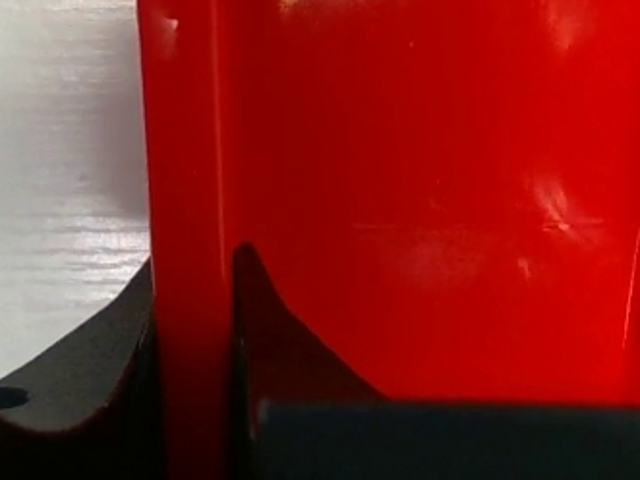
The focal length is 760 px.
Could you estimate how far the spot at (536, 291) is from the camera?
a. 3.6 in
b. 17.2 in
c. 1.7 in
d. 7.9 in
d
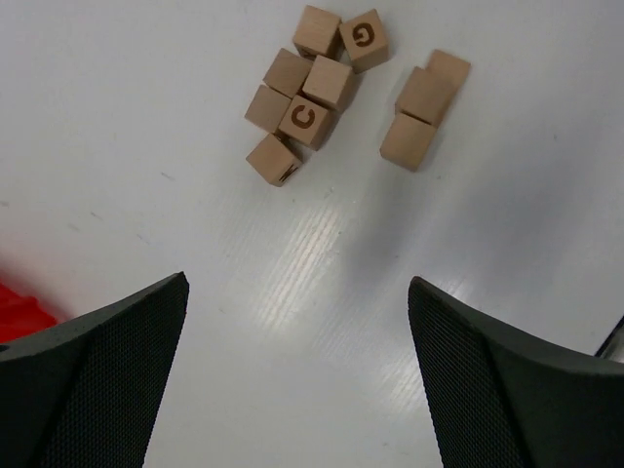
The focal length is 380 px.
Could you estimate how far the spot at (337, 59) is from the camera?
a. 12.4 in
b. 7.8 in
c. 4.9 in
a
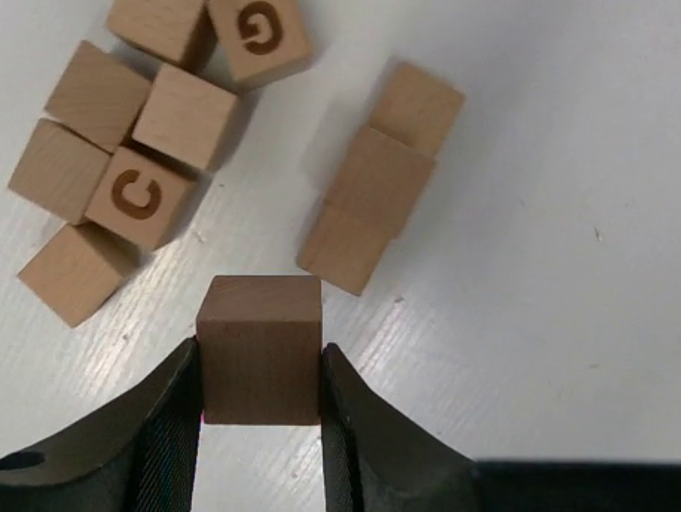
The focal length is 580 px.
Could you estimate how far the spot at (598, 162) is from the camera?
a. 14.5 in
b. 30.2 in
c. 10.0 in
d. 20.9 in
c
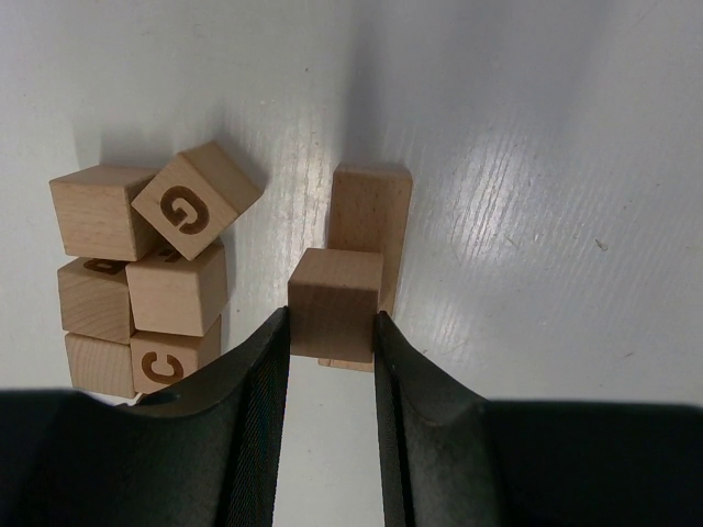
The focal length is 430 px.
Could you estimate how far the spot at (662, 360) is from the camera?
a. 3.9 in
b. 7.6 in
b
